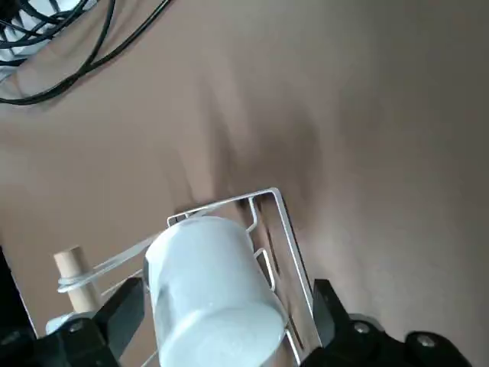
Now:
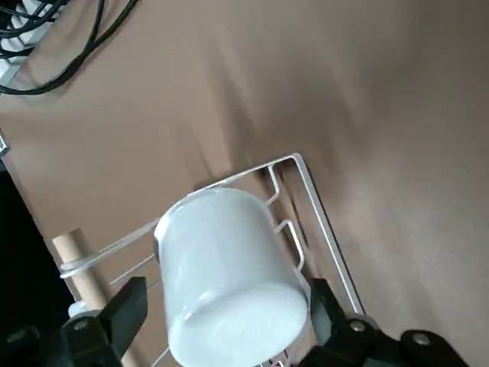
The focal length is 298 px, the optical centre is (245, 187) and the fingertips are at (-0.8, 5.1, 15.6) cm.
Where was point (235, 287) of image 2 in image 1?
[225, 306]
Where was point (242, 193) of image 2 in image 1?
[225, 221]
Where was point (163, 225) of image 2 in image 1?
[156, 249]
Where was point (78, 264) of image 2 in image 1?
[76, 280]
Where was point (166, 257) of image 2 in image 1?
[157, 278]
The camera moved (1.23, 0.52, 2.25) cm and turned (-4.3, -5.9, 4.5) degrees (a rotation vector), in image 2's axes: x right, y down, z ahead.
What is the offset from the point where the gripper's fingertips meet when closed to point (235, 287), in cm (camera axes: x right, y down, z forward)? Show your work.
In image 1: (225, 306)
Lens distortion: small
With the camera's turn undone = (225, 306) rotated by (4.3, 5.9, -4.5) degrees = (264, 281)
Disparity in x = 264 - 235 = 29 px
Pixels from centre = 264 - 245 = 19 px
Depth = (focal length * move right - pixels from centre * move ahead) / disparity = (298 * 1.23 - 19 * 2.25) / 29 = (366.54 - 42.75) / 29 = 323.79 / 29 = 11.2 cm
Right of the camera = (x - centre x) * depth / focal length = (235 - 245) * 11.2 / 298 = -0.4 cm
Down from the camera = (y - centre y) * depth / focal length = (287 - 187) * 11.2 / 298 = 3.8 cm
Offset = (right, down, depth) - fingertips = (-0.4, 3.8, 11.2) - (-0.8, 5.1, 15.6) = (0.4, -1.3, -4.4) cm
Would closing now pinch that exact spot? no
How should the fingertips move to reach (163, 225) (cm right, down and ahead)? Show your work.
In image 1: (156, 249)
Lens distortion: small
With the camera's turn undone = (156, 249) rotated by (4.3, 5.9, -4.5) degrees = (193, 230)
Disparity in x = 193 - 163 = 30 px
Pixels from centre = 193 - 245 = -52 px
Depth = (focal length * move right - pixels from centre * move ahead) / disparity = (298 * 1.23 - (-52) * 2.25) / 30 = (366.54 - (-117)) / 30 = 483.54 / 30 = 16.1 cm
Right of the camera = (x - centre x) * depth / focal length = (163 - 245) * 16.1 / 298 = -4.4 cm
Down from the camera = (y - centre y) * depth / focal length = (225 - 187) * 16.1 / 298 = 2.1 cm
Offset = (right, down, depth) - fingertips = (-4.4, 2.1, 16.1) - (-0.8, 5.1, 15.6) = (-3.6, -3.0, 0.5) cm
Would closing now pinch that exact spot? no
